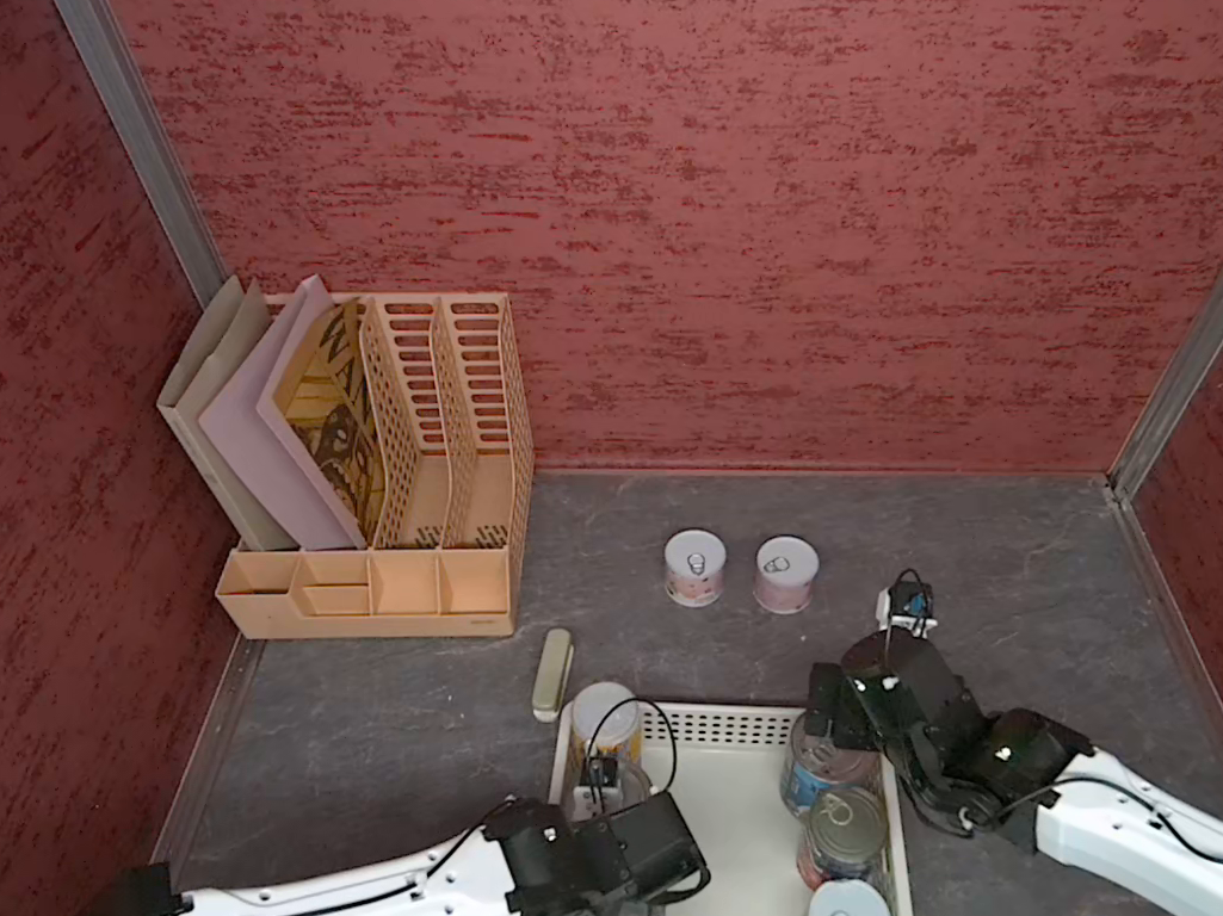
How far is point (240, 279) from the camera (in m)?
1.02
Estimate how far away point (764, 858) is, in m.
0.89
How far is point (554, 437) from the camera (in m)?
1.22
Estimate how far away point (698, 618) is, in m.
1.09
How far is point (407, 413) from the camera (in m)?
1.17
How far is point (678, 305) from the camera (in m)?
1.05
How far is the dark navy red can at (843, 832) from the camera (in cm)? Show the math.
Edges: (843, 786), (843, 879)
True span ≈ 8.3 cm
Span in pixels = 879 - 786 = 93 px
Focal length ≈ 860 px
Distance = focal length * true span / span in pixels = 860 * 8.3 / 93 = 76.8 cm
